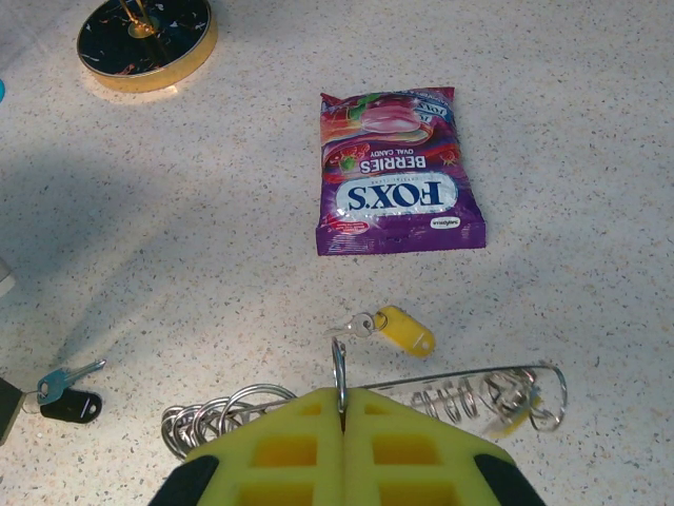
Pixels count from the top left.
Input: Not the pixel distance, the real one: how far is point (651, 344) from point (180, 452)? Report lengths in inches.
Output: 13.6
Input: Can you tell how far point (507, 134) is from the camera? Report lengths in inches.
Output: 14.9
Input: How much distance separates the camera from point (576, 354)? Report lengths in inches.
Output: 11.6
Input: how much deeper in the frame is point (276, 86) than point (180, 452)
Report lengths in inches.
Output: 5.4
Input: How far is point (347, 95) from me, looking through this camera? Report lengths in inches.
Output: 16.3
